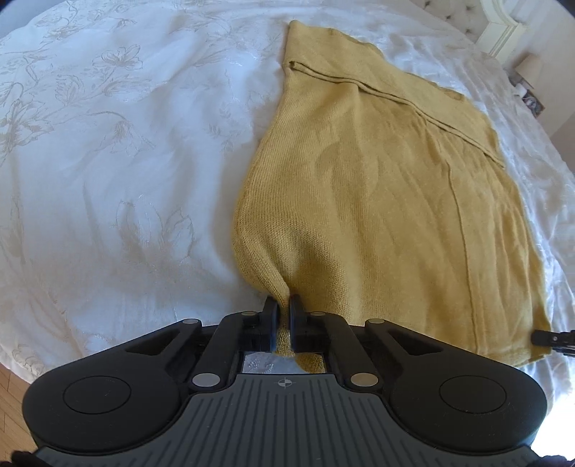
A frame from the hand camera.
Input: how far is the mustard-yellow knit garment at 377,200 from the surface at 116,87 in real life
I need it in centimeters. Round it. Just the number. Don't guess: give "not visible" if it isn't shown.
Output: 27
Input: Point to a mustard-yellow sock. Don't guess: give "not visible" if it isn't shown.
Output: not visible
